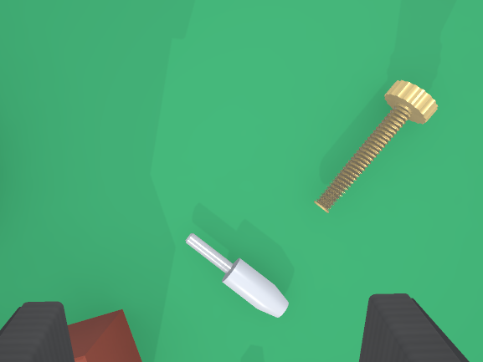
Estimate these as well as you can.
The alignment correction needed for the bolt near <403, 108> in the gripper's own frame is 2.2 inches right and 1.6 inches up.
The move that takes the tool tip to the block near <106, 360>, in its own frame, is 1.3 inches left, 1.2 inches down and 1.0 inches forward.
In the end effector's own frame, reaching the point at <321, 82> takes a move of 1.4 inches right, 1.9 inches up and 2.4 inches forward.
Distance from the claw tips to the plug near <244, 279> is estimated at 1.7 inches.
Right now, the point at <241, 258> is 2.0 inches from the gripper tips.
